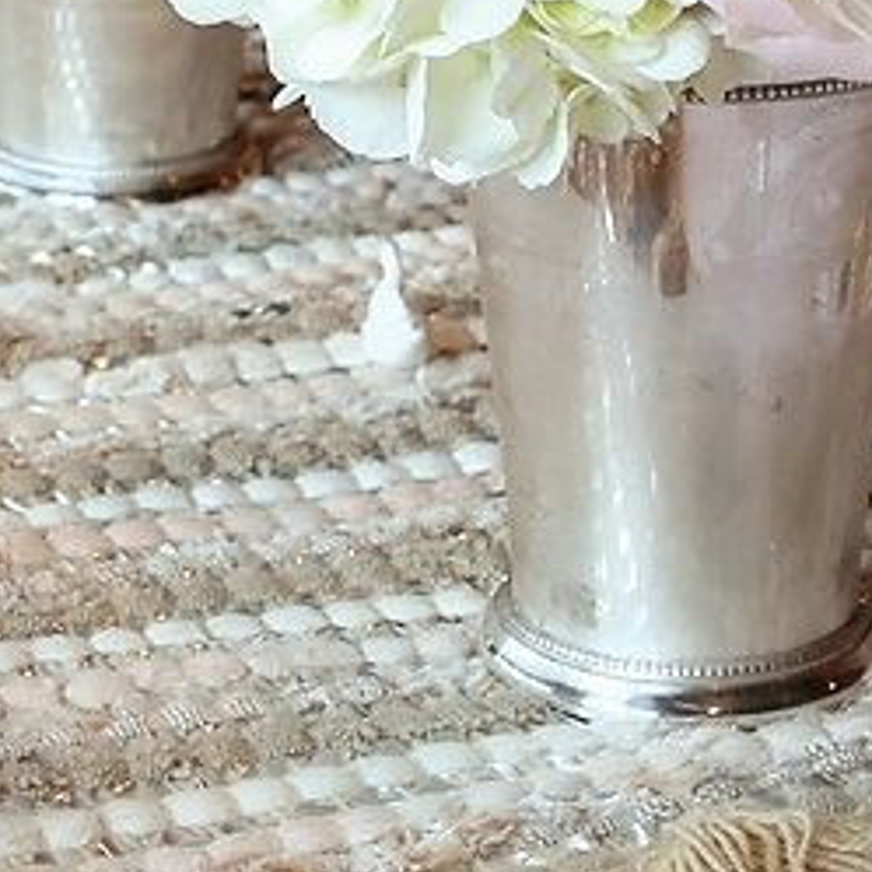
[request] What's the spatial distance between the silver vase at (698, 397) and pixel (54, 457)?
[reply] Roughly 0.7 feet
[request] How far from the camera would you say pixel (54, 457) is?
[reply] Roughly 4.3 feet
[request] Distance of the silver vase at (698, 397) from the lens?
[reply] Roughly 3.8 feet
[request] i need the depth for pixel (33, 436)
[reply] Roughly 4.3 feet
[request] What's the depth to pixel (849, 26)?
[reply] Roughly 3.5 feet
